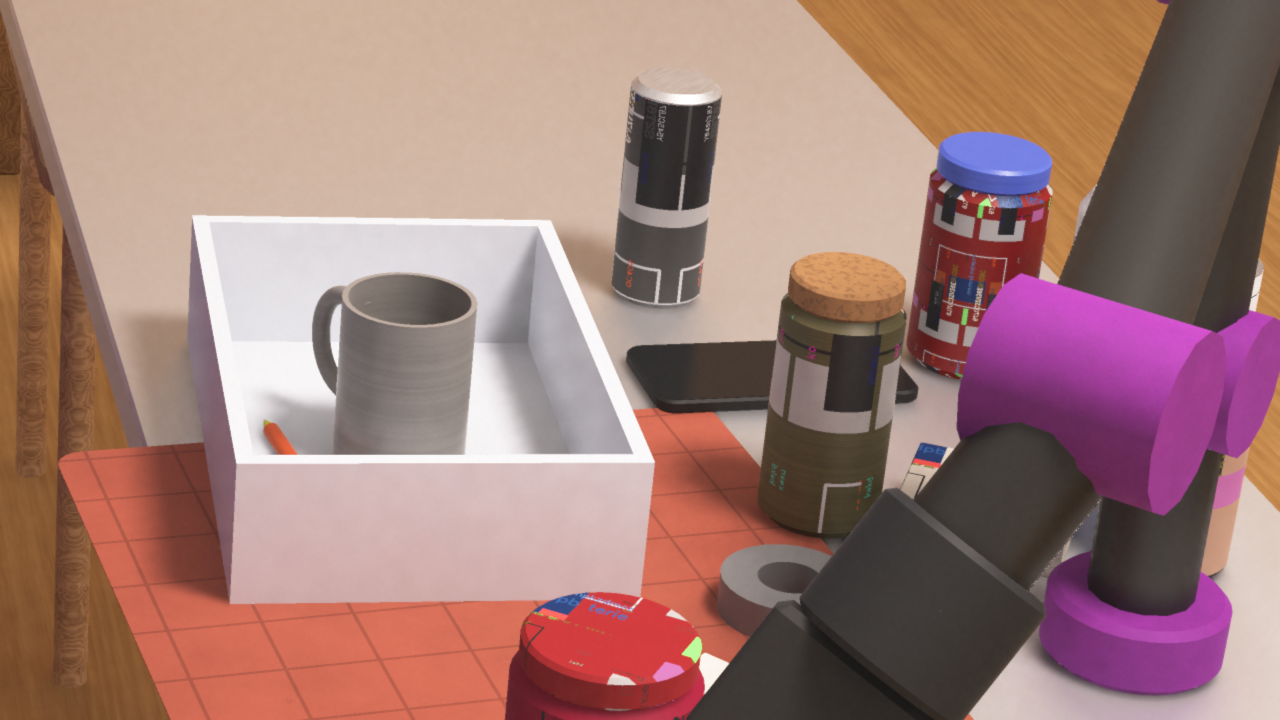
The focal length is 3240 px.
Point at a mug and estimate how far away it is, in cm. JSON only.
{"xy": [398, 363], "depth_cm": 163.3}
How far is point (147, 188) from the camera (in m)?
2.007
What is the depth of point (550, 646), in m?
1.299
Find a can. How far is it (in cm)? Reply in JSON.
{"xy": [666, 187], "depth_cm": 187.7}
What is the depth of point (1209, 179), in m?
1.246
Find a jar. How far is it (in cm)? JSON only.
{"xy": [832, 393], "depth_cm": 162.4}
